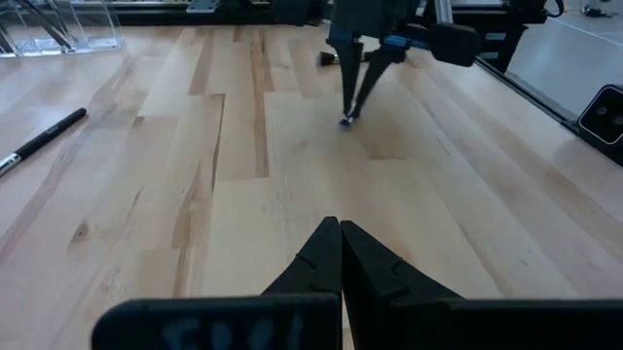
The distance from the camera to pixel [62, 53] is 17.1 inches.
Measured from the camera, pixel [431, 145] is 11.7 inches away.
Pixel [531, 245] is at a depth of 8.4 inches.
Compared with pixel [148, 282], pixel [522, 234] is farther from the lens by 1.5 inches.
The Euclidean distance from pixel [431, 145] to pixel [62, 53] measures 19.7 inches.
